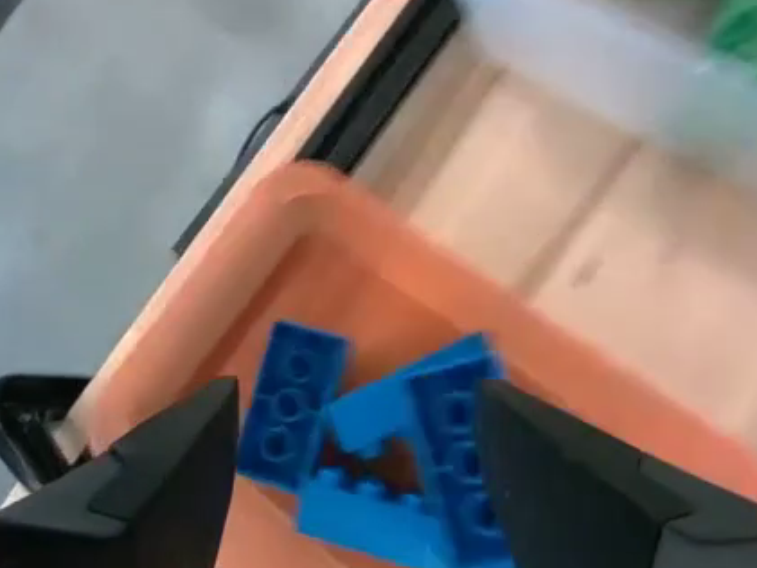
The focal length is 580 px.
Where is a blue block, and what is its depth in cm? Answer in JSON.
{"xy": [302, 363], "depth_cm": 22.4}
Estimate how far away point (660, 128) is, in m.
0.226
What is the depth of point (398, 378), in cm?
21.0
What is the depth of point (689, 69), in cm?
18.3
